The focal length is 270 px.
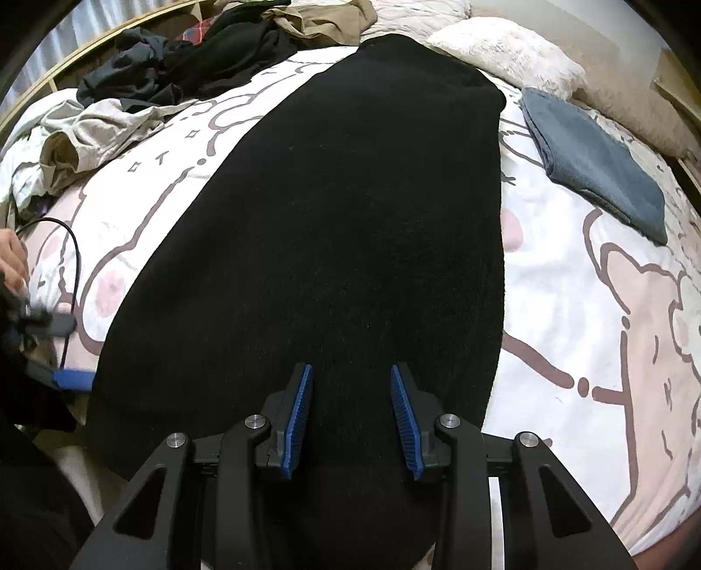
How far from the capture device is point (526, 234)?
0.18 m

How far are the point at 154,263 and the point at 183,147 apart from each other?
242 mm

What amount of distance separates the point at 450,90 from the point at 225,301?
0.32 metres

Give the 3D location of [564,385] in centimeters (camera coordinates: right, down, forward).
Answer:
(13.4, 5.4, 12.7)

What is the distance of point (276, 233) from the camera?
0.14 m

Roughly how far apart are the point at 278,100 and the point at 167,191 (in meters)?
0.22

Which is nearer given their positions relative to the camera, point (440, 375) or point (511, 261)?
point (440, 375)

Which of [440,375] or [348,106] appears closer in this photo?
[440,375]

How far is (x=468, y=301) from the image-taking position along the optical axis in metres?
0.13

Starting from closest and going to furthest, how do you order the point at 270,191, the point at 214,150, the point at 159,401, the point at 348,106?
the point at 159,401
the point at 270,191
the point at 348,106
the point at 214,150

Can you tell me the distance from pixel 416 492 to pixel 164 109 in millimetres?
604

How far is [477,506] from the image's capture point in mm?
43

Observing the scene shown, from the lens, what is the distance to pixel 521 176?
0.735 ft

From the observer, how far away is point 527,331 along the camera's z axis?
146mm

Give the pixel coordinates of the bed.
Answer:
(592, 351)

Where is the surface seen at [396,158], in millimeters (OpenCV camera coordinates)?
(30, -101, 173)

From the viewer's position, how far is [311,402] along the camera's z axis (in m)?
0.11

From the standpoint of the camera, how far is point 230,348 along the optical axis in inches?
4.63
